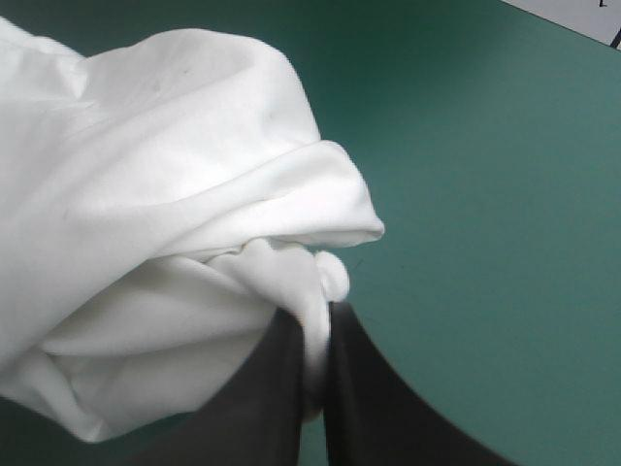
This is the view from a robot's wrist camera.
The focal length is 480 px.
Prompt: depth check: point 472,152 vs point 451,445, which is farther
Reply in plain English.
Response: Of the pair point 472,152 and point 451,445, the one farther out is point 472,152.

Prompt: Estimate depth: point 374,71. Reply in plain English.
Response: The distance from the camera to point 374,71 is 0.524 m.

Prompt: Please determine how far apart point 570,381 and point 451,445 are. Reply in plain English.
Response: The actual distance between point 570,381 and point 451,445 is close to 0.377 m.

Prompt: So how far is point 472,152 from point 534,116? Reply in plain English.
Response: Measured in 3D, the distance from point 472,152 to point 534,116 is 0.094 m.

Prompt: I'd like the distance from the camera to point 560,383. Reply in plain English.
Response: Looking through the camera, point 560,383 is about 0.375 m away.

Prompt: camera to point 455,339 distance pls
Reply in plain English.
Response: Point 455,339 appears at a camera distance of 0.384 m.

